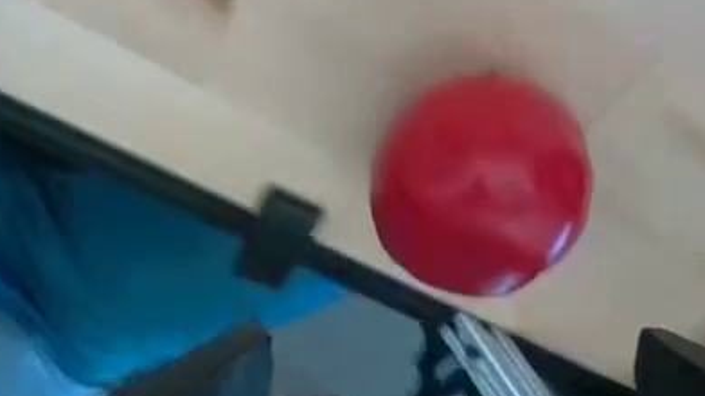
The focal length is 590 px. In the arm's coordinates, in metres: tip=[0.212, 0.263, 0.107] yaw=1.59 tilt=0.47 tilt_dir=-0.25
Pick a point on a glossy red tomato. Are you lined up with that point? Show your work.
Glossy red tomato: pixel (482, 173)
Spot straight below the gripper: (484, 123)
Error right in the image ≈ 0.001 m
Error up in the image ≈ -0.008 m
Image right, in the arm's axes = (cos(yaw), sin(yaw)) = (cos(1.59), sin(1.59)) = (-0.019, 1.000)
Image up, in the arm's axes = (-sin(yaw), cos(yaw)) = (-1.000, -0.019)
Move = error right × image right + error up × image up = 0.001 × (-0.019, 1.000) + (-0.008) × (-1.000, -0.019) = (0.008, 0.001) m
New position = tip + move = (0.212, 0.263) + (0.008, 0.001) = (0.220, 0.264) m
Length of the move = √(0.008² + 0.001²) = 0.008 m
Lined up (within 0.02 m)? 0.008 < 0.02, so yes
